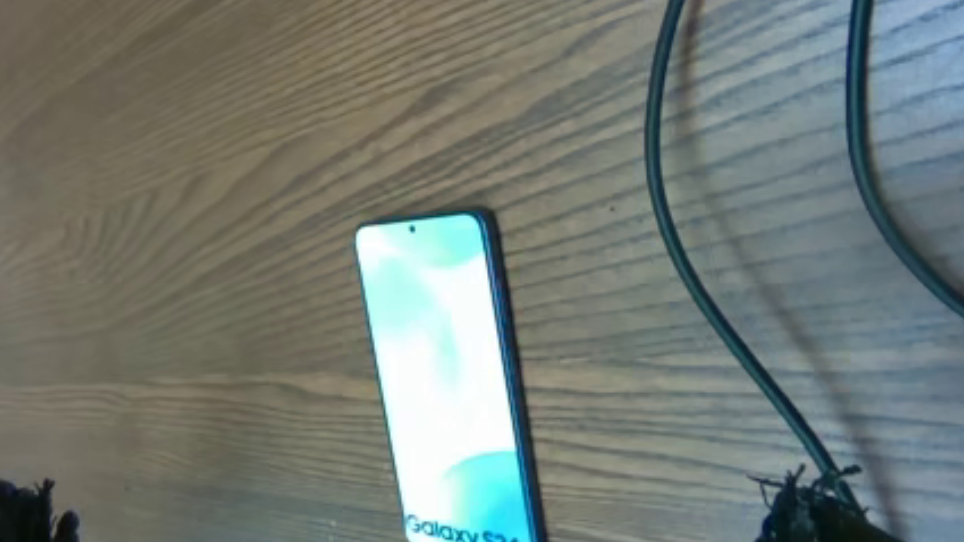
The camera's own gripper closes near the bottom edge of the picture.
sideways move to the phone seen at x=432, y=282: 0.9cm right
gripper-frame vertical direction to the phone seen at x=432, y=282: down
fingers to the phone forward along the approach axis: 21.1cm
